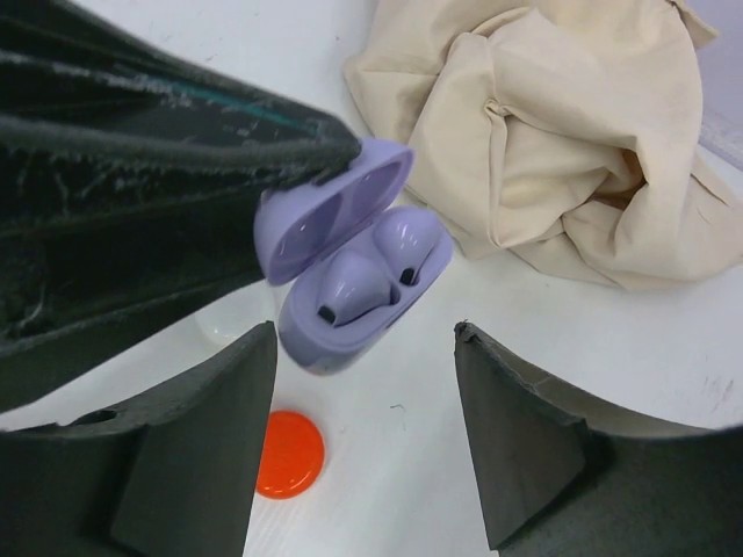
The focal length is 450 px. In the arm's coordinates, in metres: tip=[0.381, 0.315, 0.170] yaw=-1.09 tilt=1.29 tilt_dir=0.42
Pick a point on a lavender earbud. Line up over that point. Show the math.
Lavender earbud: at (406, 237)
Going straight down, the gripper lands at: (365, 331)
Offset right in the picture: about -0.002 m
Offset up in the picture: about 0.005 m
Picture right, in the arm's axes = (cos(yaw), sin(yaw)) = (cos(-1.09), sin(-1.09)) = (0.462, -0.887)
Picture up, in the arm's axes = (-sin(yaw), cos(yaw)) = (0.887, 0.462)
Move = offset right * picture right + offset up * picture up = -0.002 * (0.462, -0.887) + 0.005 * (0.887, 0.462) = (0.004, 0.004) m
New position = tip + move = (0.381, 0.315) + (0.004, 0.004) = (0.385, 0.319) m
Distance to move = sqrt(0.004^2 + 0.004^2) = 0.006 m
Lined up before moving (within 0.02 m)? 0.006 < 0.02, so yes
